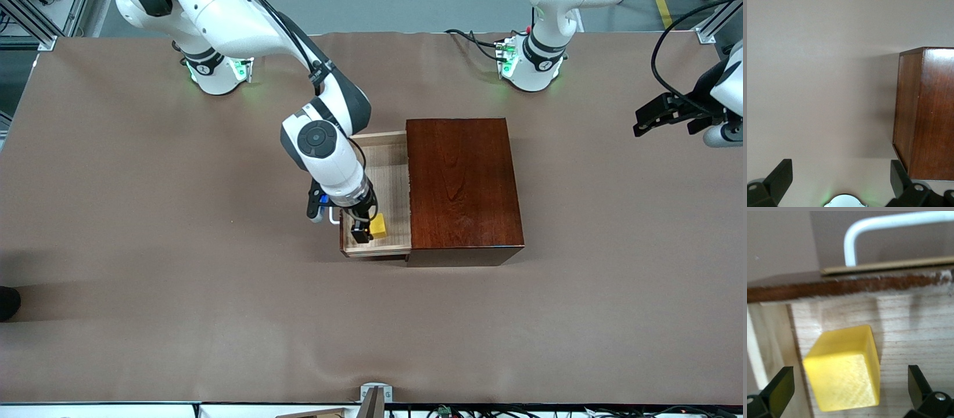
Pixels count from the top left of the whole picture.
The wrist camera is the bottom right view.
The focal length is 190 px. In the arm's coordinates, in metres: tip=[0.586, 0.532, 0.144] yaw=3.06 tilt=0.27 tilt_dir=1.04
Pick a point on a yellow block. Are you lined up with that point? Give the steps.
Yellow block: pixel (846, 370)
Where the gripper would land: (851, 369)
Offset right in the picture ≈ 0.002 m
Offset up in the picture ≈ 0.021 m
Picture right, in the arm's axes = (cos(yaw), sin(yaw)) = (cos(3.06), sin(3.06)) = (-0.997, 0.082)
Picture up, in the arm's axes = (-sin(yaw), cos(yaw)) = (-0.082, -0.997)
Move = offset right × picture right + offset up × picture up = 0.002 × (-0.997, 0.082) + 0.021 × (-0.082, -0.997) = (-0.004, -0.021) m
Target = tip + move = (0.586, 0.532) + (-0.004, -0.021) = (0.582, 0.511) m
Distance to move = √((-0.004)² + (-0.021)²) = 0.021 m
Lined up (within 0.02 m)? 0.021 ≥ 0.02, so no
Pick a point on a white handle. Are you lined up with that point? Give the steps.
White handle: pixel (912, 220)
Where the gripper would land: (851, 369)
Offset right in the picture ≈ 0.058 m
Offset up in the picture ≈ 0.120 m
Picture right, in the arm's axes = (cos(yaw), sin(yaw)) = (cos(3.06), sin(3.06)) = (-0.997, 0.082)
Picture up, in the arm's axes = (-sin(yaw), cos(yaw)) = (-0.082, -0.997)
Move = offset right × picture right + offset up × picture up = 0.058 × (-0.997, 0.082) + 0.120 × (-0.082, -0.997) = (-0.068, -0.115) m
Target = tip + move = (0.586, 0.532) + (-0.068, -0.115) = (0.518, 0.417) m
Distance to move = √((-0.068)² + (-0.115)²) = 0.134 m
Lined up (within 0.02 m)? 0.134 ≥ 0.02, so no
